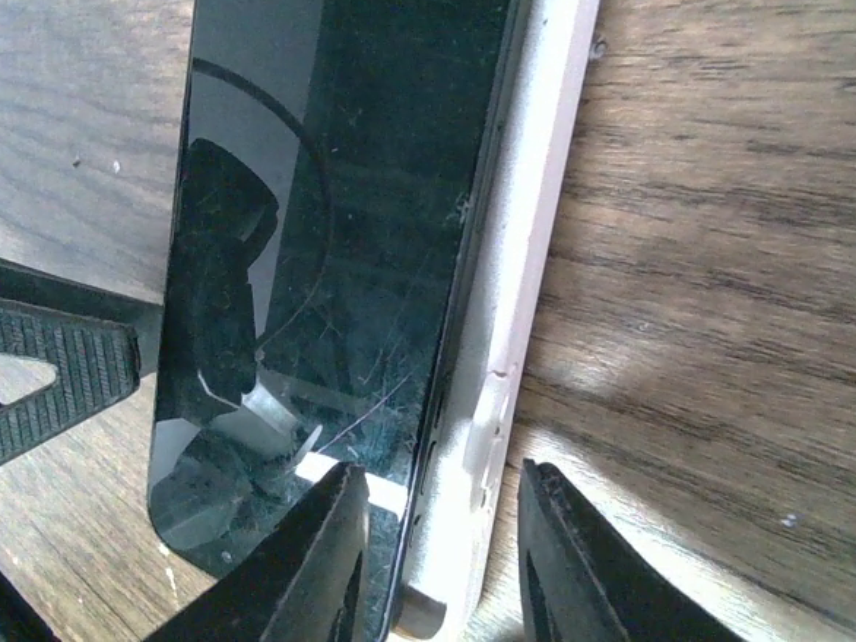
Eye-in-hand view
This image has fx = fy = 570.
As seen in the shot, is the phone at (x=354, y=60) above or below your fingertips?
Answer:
Above.
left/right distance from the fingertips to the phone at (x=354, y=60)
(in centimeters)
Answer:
Left by 1.6 centimetres.
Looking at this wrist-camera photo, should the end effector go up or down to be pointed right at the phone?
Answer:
Up.
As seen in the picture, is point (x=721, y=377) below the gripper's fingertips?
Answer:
No.
